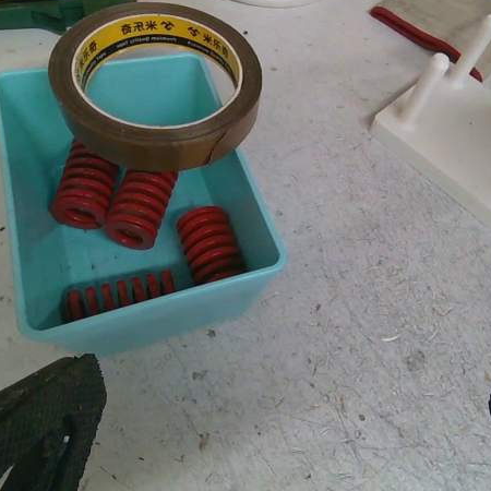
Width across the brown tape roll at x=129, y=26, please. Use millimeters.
95 mm.
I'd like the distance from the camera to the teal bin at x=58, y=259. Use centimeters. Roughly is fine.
22 cm.
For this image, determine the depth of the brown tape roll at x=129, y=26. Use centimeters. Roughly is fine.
22 cm.
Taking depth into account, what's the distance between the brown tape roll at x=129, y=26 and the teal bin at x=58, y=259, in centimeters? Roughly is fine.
13 cm.
